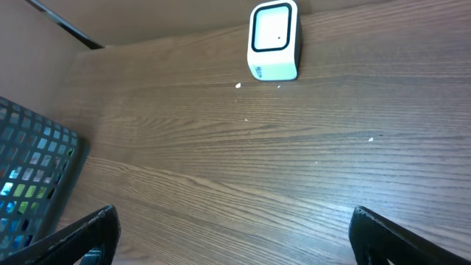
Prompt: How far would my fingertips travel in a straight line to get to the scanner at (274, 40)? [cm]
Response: 39.0 cm

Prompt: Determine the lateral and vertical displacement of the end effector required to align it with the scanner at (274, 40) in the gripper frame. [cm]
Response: 7.0 cm to the right, 4.3 cm up

